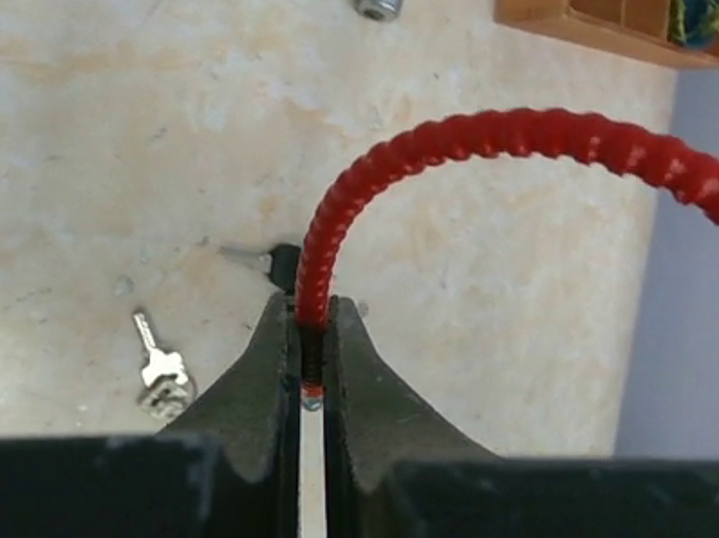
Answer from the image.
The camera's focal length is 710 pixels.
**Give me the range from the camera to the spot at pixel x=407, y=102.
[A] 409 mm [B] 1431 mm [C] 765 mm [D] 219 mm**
[A]

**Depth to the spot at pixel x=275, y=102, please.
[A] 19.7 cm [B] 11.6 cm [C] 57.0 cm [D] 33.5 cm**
[D]

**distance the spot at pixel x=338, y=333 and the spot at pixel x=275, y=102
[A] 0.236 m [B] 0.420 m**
[A]

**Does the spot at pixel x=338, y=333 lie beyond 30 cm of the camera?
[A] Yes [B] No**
[B]

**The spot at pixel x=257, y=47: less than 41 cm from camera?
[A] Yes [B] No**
[A]

